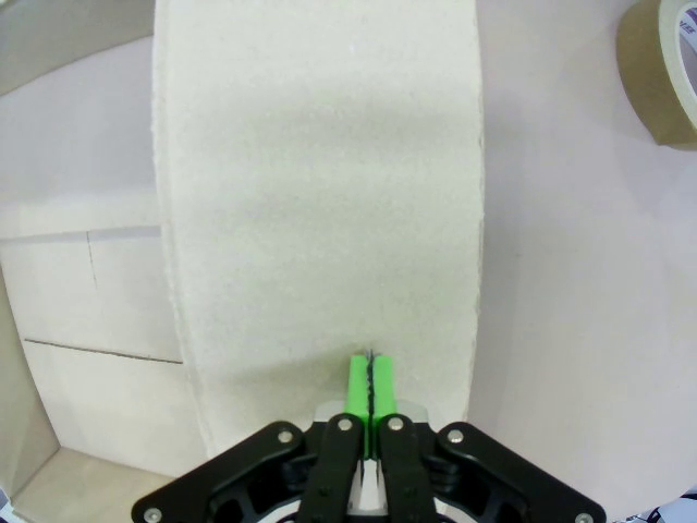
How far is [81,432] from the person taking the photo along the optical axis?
0.924ft

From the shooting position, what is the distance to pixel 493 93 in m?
0.192

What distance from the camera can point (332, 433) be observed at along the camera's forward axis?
0.093m

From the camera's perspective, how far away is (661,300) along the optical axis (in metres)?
0.216

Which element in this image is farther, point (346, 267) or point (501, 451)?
point (346, 267)

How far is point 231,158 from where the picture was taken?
0.112 metres

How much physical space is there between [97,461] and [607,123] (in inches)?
19.54

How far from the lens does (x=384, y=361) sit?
4.98 inches

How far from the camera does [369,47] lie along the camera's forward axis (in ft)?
0.339

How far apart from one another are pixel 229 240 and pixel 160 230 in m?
0.136

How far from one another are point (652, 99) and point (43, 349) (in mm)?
490

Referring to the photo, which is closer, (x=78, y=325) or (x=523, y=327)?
(x=523, y=327)

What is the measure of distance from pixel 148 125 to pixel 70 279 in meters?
0.134

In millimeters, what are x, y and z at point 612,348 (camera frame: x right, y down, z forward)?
(188, 56, 228)

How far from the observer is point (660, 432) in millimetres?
247

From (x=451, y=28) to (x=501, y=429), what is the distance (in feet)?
0.832

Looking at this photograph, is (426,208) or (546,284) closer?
(426,208)

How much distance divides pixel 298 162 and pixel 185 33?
6.1 centimetres

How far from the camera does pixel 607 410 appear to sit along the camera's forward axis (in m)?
0.242

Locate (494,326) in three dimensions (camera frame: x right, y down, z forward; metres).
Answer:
(0.091, 0.035, 0.229)

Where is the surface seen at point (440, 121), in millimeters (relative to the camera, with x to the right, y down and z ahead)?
(28, -45, 111)

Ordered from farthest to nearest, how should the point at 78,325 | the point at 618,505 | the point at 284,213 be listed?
1. the point at 618,505
2. the point at 78,325
3. the point at 284,213

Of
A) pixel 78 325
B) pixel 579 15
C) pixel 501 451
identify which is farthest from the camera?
pixel 78 325
